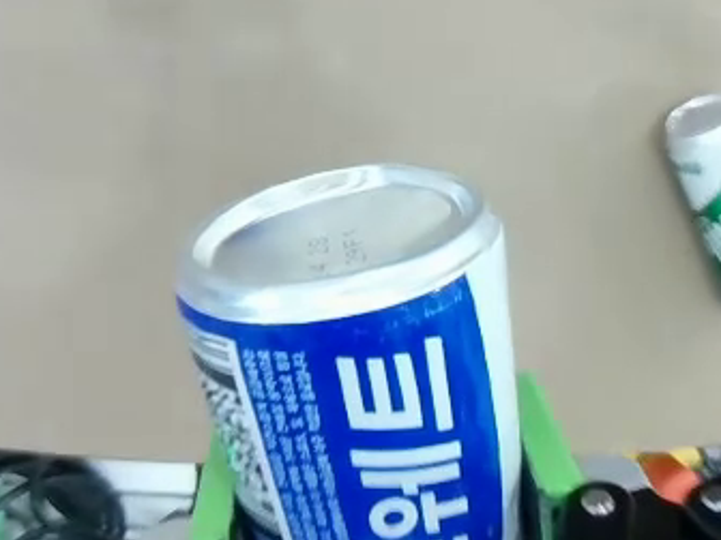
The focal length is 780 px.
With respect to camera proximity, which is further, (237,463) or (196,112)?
(196,112)

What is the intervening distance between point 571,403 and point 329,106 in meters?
0.239

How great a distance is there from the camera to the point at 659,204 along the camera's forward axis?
439 mm

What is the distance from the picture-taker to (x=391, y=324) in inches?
3.85

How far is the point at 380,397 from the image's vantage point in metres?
0.101

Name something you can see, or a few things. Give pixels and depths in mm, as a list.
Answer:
- can [361, 395]: 101 mm

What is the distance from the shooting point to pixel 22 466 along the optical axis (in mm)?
446

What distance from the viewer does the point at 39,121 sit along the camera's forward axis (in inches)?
12.44

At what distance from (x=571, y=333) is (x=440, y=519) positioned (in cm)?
35.2

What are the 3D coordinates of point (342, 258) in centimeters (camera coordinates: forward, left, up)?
(10.6, 0.2, 0.2)

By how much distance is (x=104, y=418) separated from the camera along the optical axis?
36.8 cm

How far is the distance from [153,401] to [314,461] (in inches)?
11.25

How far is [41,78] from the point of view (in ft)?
1.019

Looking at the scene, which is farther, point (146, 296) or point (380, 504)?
point (146, 296)

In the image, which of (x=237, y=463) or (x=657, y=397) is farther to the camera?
(x=657, y=397)

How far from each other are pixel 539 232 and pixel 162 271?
20.0 cm

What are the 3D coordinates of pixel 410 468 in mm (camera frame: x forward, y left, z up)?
(106, -7, -28)

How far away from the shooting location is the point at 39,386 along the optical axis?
352 mm
